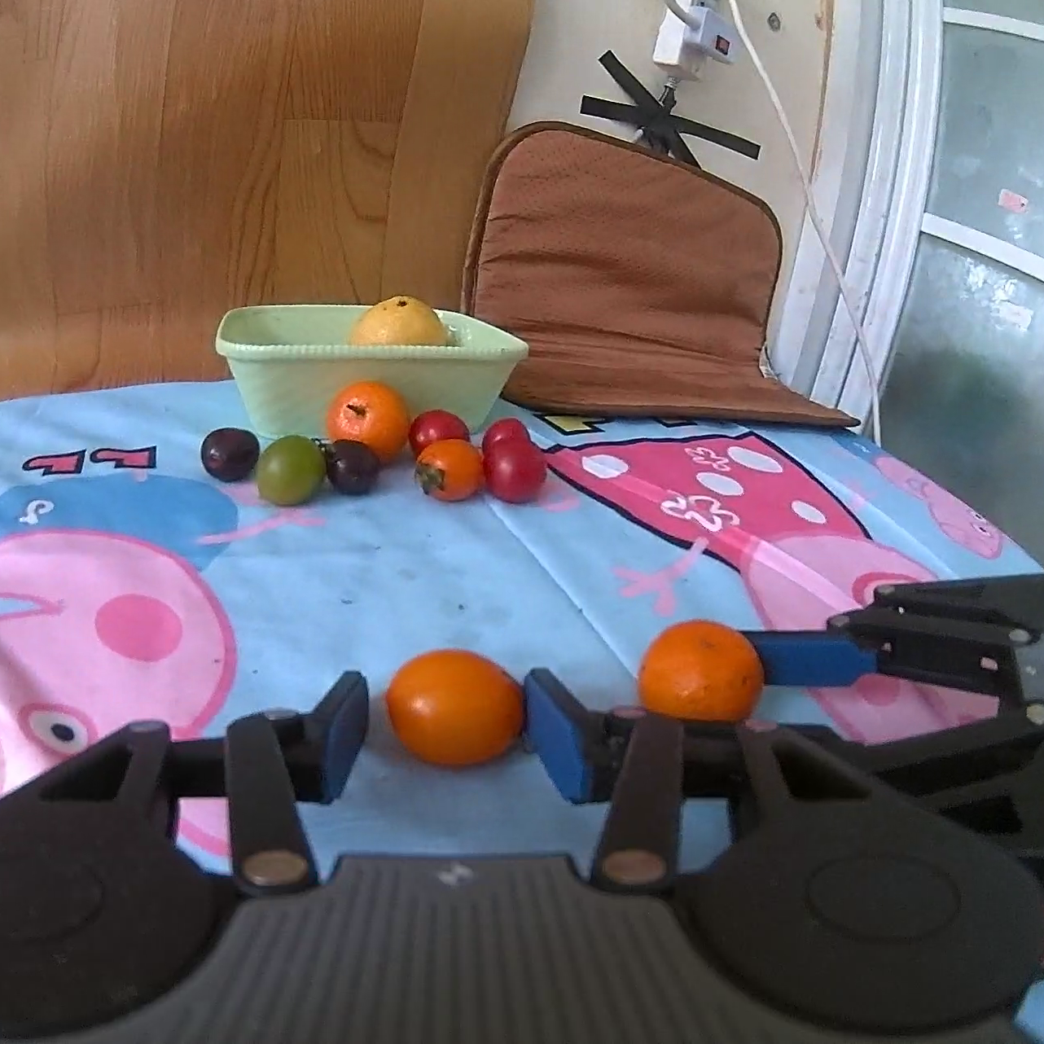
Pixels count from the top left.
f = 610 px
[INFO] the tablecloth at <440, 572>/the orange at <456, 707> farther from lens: tablecloth
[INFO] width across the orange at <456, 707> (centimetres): 3
